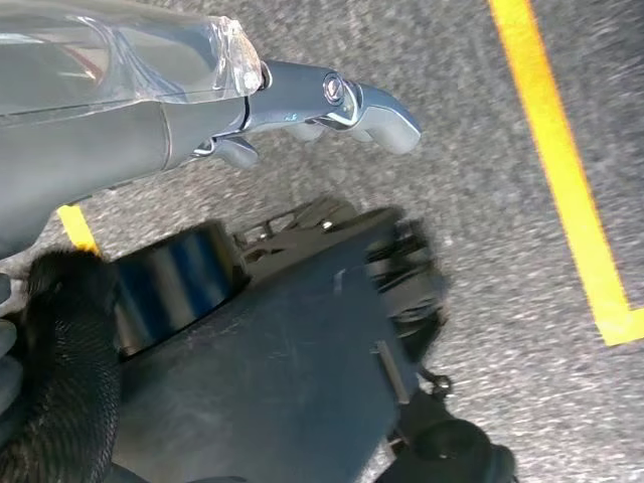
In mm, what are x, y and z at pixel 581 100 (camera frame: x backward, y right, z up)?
(-405, 236, 129)

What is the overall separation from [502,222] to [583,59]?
160 millimetres

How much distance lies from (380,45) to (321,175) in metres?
0.137

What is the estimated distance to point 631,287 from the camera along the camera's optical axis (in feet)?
1.418

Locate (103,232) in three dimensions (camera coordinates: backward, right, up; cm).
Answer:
(-51.1, -26.2, 1.0)

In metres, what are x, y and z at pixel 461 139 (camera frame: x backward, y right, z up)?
(-0.428, 0.135, 0.099)

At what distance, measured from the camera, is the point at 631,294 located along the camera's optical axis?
1.422ft

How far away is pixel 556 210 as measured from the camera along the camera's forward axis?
42.8cm

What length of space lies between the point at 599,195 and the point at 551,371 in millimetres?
186

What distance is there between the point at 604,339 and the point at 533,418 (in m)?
0.111

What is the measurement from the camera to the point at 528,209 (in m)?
0.432

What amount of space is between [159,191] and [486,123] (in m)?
0.353

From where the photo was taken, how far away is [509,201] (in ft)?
1.421

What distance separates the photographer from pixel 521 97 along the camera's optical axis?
1.352 feet

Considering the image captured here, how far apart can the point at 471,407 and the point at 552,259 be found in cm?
18.2

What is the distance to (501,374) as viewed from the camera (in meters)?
0.470

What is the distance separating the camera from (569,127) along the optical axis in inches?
16.19

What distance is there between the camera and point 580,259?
43.4 centimetres
